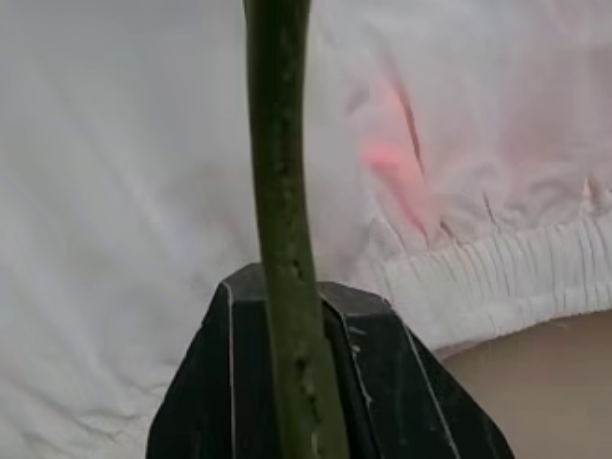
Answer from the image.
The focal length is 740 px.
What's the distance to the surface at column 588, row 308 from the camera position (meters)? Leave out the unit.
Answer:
0.165
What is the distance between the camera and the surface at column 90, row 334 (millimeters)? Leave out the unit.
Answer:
147
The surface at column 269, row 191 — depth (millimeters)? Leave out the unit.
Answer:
67
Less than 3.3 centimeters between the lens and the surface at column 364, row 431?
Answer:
No.
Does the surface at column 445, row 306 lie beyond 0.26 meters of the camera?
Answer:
No.
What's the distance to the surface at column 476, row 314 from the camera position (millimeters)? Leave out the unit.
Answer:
157
